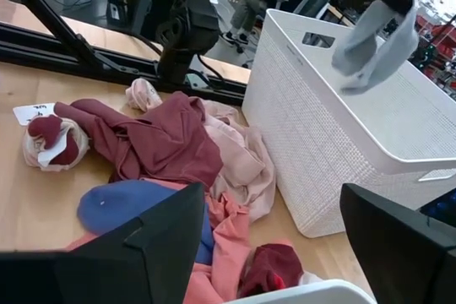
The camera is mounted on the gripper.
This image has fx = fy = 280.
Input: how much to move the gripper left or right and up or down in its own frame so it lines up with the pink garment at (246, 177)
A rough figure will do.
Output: In the gripper frame, pointing the fingers straight at the pink garment at (246, 177) calls for a shift of 15 millimeters left and 129 millimeters down.
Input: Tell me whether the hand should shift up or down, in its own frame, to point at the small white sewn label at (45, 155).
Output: You'd move down.
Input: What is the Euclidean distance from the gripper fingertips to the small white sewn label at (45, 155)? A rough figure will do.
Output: approx 268 millimeters
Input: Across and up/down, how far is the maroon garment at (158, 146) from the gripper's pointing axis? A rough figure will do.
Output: Move the gripper 125 millimeters left and 59 millimeters down.
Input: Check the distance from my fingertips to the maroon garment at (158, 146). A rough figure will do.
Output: roughly 271 millimeters
